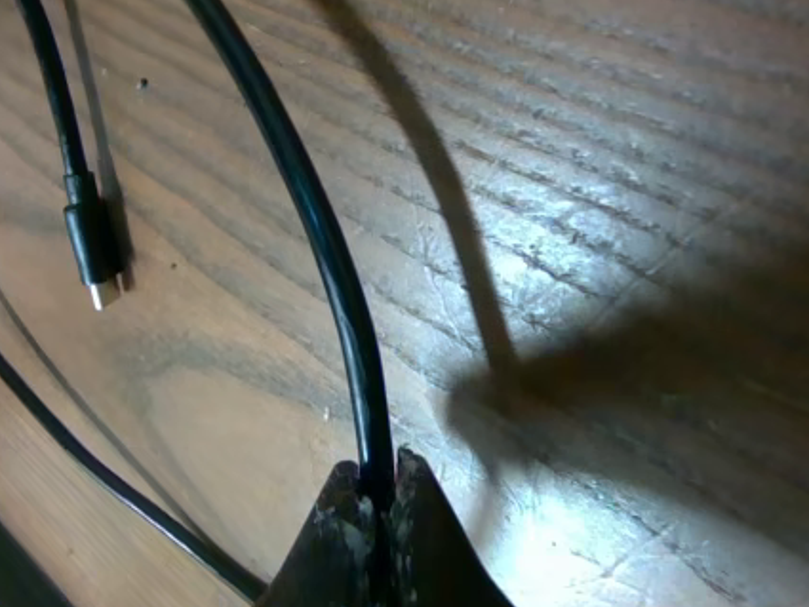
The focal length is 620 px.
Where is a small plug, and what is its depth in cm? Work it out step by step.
Pixel: (90, 227)
Edge pixels: (76, 176), (109, 301)
Span in the image = √((109 - 76)² + (301 - 176)²) = 129 px
Actual span ≈ 3.1 cm
Depth = focal length · actual span / span in the image = 620 · 3.1 / 129 = 14.9 cm
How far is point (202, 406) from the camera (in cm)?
14.7
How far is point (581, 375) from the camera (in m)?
0.086
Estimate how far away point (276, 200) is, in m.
0.110
